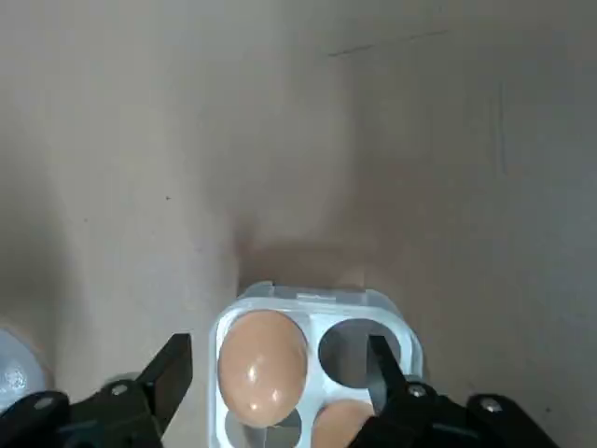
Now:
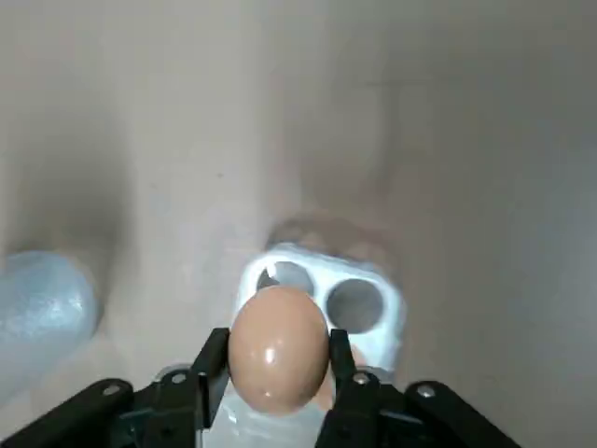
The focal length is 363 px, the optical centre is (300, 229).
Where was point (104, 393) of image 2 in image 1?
on the gripper
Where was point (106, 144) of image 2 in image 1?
[23, 182]
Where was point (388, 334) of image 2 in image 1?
hidden
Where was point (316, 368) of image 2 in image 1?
moved
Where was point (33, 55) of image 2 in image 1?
out of view
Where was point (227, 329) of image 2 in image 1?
on the gripper
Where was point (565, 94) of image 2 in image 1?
[577, 39]
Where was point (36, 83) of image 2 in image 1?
out of view
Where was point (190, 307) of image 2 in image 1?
hidden
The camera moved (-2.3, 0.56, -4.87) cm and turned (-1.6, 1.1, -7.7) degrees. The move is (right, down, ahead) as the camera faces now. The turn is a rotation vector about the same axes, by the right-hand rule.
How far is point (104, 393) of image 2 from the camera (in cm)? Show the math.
Same point in image 1: it moves with the camera, so can't triangulate
Estimated depth ~ 9.9 cm
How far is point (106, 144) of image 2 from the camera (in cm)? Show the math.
Same point in image 1: (23, 182)
Lens distortion: small
Without the rotation = (23, 182) rotated by (1.6, -1.1, 7.7) degrees = (20, 133)
Disparity in x = 20 - 106 = -86 px
Pixels from centre = 20 - 300 = -280 px
Depth = (focal length * move right - pixels from centre * move ahead) / disparity = (363 * (-2.3) - (-280) * (-4.87)) / (-86) = (-834.9 - 1363.6) / (-86) = -2198.5 / (-86) = 25.6 cm
